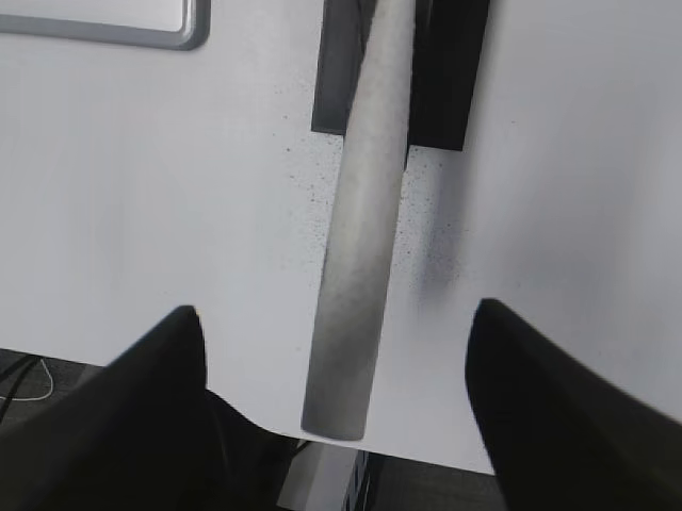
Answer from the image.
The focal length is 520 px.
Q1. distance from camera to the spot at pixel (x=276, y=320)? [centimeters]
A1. The camera is 30.8 cm from the spot at pixel (x=276, y=320).

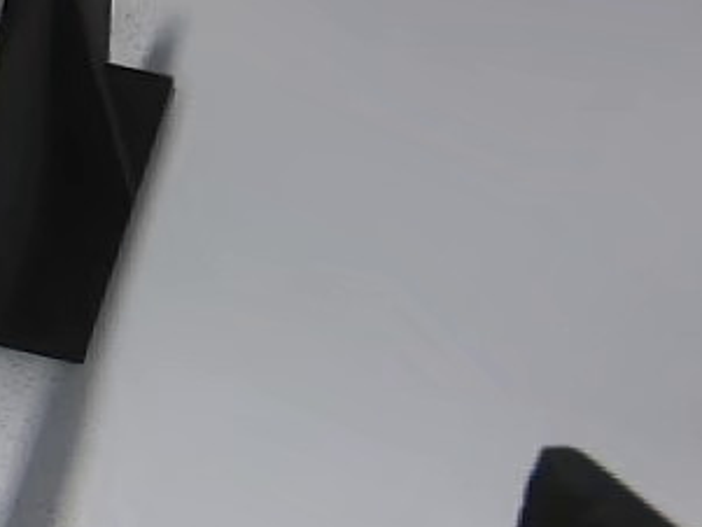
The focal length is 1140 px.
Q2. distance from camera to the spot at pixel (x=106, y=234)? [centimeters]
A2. The camera is 44.2 cm from the spot at pixel (x=106, y=234).

